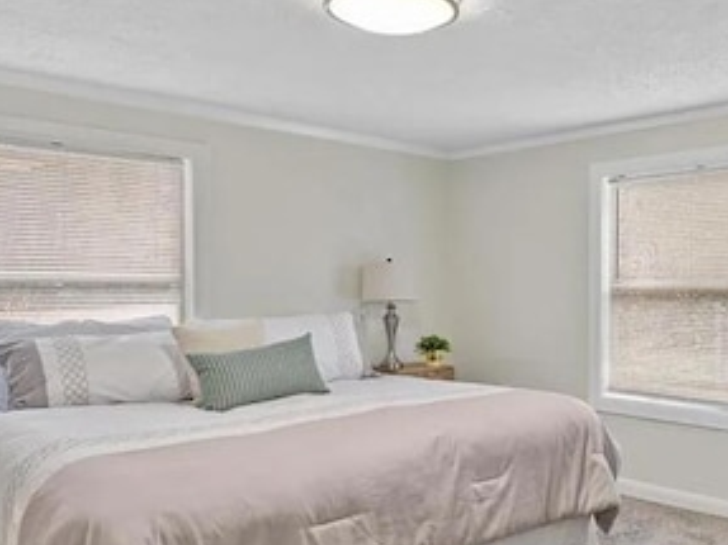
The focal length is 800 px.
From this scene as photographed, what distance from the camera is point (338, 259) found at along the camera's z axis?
16.7 feet

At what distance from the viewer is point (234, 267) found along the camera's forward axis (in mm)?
4682

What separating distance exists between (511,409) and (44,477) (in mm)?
1669

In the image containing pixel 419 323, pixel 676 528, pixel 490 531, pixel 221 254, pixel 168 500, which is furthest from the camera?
pixel 419 323

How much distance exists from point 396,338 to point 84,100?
89.7 inches

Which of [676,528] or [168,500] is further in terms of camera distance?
[676,528]

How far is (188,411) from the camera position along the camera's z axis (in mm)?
3435

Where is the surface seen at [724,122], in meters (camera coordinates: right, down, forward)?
(1.88, -0.79, 3.94)

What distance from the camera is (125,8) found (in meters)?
3.00

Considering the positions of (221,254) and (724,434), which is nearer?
(724,434)

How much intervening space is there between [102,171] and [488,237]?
2333 mm

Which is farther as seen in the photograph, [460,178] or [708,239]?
[460,178]

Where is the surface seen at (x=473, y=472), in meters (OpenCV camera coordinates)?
(0.41, 0.74, 2.89)

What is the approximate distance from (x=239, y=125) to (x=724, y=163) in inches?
105

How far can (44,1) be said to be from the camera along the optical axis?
298 cm

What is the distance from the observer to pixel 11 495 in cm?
262

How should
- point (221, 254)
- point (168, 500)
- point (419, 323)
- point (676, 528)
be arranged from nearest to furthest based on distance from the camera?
point (168, 500), point (676, 528), point (221, 254), point (419, 323)

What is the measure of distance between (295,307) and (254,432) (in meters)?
2.04

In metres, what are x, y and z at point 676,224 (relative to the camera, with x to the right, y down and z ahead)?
(1.74, -0.27, 4.24)

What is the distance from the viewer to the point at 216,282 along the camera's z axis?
15.1ft

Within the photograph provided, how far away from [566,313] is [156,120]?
2.53 meters

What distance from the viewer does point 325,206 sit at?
5052 millimetres

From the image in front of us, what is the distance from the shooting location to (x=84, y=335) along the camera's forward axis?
3903 millimetres
